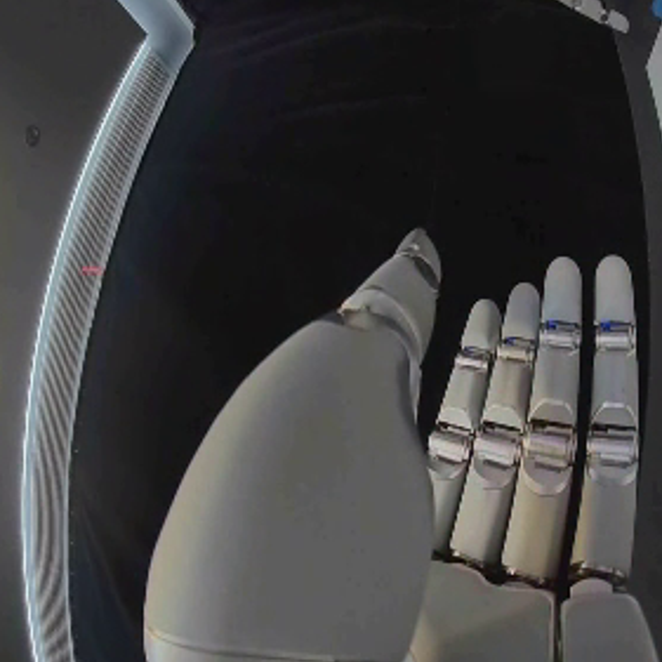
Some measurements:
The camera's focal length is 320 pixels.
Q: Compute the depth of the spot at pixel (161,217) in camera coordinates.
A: 117.9 centimetres
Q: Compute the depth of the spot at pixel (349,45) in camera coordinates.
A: 99.4 centimetres
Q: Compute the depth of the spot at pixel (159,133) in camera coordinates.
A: 136.8 centimetres
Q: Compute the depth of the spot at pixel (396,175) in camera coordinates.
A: 78.7 centimetres
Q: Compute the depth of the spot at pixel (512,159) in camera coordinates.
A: 66.6 centimetres
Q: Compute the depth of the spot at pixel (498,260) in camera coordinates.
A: 63.3 centimetres
